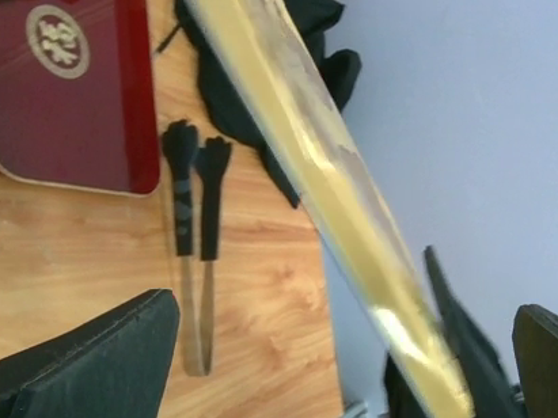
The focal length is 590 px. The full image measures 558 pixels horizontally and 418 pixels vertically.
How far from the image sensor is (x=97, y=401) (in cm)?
10.6

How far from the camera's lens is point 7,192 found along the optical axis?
419 mm

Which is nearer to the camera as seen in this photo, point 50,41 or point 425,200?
point 50,41

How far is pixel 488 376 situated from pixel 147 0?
460mm

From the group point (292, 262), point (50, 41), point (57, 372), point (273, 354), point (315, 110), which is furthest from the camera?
point (292, 262)

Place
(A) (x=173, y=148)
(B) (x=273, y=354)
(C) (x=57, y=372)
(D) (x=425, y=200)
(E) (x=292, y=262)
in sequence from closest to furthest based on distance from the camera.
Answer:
1. (C) (x=57, y=372)
2. (A) (x=173, y=148)
3. (B) (x=273, y=354)
4. (E) (x=292, y=262)
5. (D) (x=425, y=200)

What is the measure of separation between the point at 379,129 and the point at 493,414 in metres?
0.68

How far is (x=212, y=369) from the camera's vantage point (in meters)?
0.57

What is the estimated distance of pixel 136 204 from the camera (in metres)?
0.52

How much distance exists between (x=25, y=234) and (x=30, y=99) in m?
0.10

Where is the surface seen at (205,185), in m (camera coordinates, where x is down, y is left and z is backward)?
(-0.022, 0.067, -0.563)

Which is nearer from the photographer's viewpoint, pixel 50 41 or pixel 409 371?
pixel 409 371

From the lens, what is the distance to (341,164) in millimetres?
167

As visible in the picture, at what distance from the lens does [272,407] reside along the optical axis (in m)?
0.65

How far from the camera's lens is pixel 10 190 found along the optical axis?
423 mm

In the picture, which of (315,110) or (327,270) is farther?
(327,270)

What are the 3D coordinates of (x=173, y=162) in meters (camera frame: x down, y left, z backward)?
(-0.041, 0.094, -0.545)

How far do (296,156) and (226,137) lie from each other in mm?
512

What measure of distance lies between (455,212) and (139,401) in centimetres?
73.4

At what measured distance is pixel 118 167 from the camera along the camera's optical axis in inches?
20.12

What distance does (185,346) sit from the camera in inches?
21.31

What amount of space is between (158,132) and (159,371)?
44.6 cm

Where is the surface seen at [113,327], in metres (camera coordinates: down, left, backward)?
(0.023, 0.032, -0.117)
